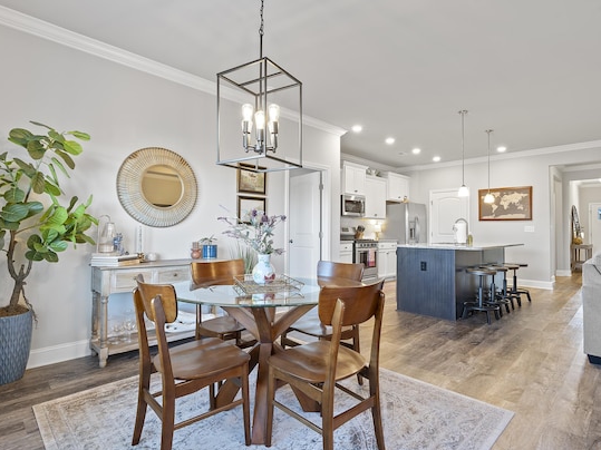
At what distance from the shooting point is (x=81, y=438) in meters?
1.81

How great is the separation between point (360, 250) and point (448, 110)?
2915 millimetres

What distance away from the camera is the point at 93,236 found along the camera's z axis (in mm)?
3043

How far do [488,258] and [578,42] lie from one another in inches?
125

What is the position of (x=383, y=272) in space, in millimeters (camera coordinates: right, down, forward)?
(1752, 1007, 7155)

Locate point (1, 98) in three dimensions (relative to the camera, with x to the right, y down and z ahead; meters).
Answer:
(-2.28, -0.97, 2.67)

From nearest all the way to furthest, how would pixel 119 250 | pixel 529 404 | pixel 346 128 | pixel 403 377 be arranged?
pixel 529 404 → pixel 403 377 → pixel 119 250 → pixel 346 128

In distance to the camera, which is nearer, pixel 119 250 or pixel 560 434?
pixel 560 434

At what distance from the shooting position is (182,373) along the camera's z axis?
1570 millimetres

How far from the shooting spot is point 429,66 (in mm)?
3311

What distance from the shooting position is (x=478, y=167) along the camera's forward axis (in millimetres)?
7269

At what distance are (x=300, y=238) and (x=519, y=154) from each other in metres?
4.82

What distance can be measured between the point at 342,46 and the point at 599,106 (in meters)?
3.63

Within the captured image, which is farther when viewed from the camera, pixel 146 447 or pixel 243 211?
pixel 243 211

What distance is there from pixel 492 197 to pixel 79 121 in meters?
6.47

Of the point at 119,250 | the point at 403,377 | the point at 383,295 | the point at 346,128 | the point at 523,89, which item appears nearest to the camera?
the point at 383,295

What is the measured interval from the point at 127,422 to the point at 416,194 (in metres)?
7.67

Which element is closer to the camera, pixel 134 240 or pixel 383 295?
pixel 383 295

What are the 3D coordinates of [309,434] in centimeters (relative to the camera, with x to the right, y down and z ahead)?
(5, 113, 182)

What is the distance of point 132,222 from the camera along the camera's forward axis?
10.7 feet

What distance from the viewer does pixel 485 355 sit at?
9.81ft

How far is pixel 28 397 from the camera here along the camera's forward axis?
7.47 feet

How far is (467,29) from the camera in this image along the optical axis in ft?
8.86
